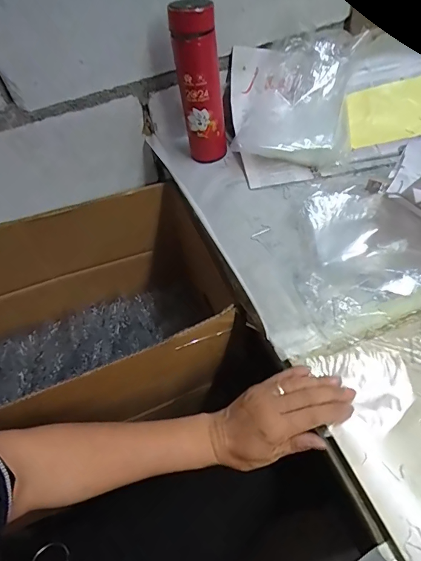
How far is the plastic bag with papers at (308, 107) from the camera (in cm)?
66.9
